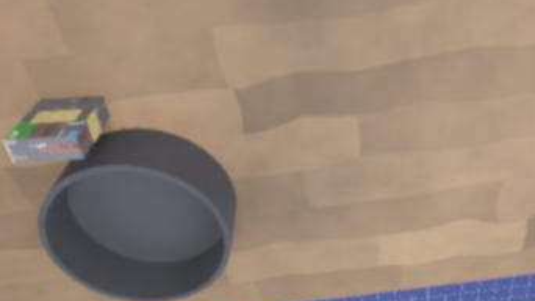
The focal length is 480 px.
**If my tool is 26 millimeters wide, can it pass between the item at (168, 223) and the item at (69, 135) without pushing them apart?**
No

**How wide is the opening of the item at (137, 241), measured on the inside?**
132 millimeters

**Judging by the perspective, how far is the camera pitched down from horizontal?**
57 deg

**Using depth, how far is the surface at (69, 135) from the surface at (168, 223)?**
131 millimeters

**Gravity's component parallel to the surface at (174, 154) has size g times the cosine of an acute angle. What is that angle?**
0 deg

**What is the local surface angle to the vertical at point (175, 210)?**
90 deg

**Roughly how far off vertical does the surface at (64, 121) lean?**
0 deg

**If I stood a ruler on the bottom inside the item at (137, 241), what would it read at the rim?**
42 millimeters

